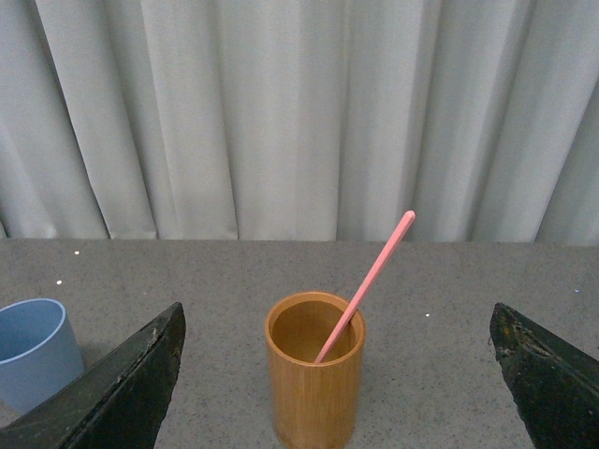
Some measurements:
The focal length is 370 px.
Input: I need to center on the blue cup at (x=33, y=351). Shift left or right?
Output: left
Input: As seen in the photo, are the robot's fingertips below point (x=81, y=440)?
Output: no
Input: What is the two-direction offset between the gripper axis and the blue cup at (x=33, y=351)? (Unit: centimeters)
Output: left 23.4 cm, down 17.6 cm
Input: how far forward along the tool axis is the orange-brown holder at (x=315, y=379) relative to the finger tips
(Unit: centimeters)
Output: 10.5 cm
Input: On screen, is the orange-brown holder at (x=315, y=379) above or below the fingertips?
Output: below
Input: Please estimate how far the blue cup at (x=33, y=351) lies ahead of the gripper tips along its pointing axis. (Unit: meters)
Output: 0.141 m
